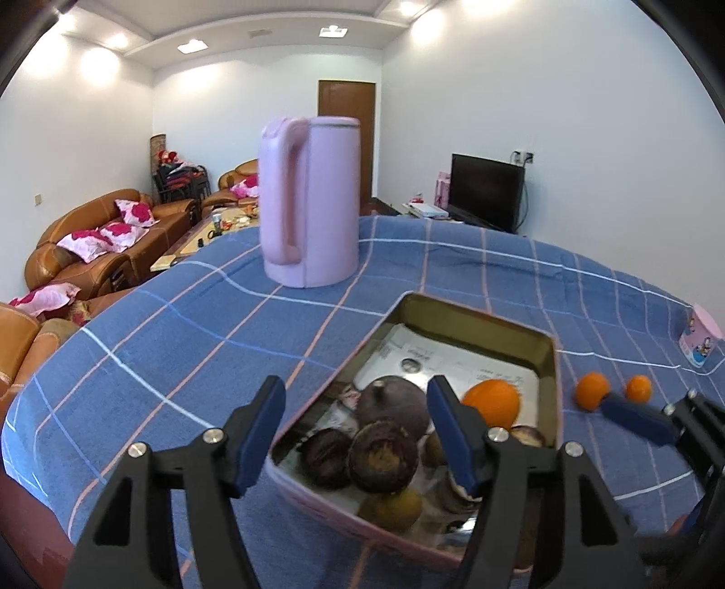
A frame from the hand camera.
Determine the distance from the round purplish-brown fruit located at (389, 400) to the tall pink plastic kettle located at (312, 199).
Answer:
239 mm
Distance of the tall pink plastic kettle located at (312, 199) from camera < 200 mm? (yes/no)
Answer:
No
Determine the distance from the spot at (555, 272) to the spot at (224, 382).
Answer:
464 mm
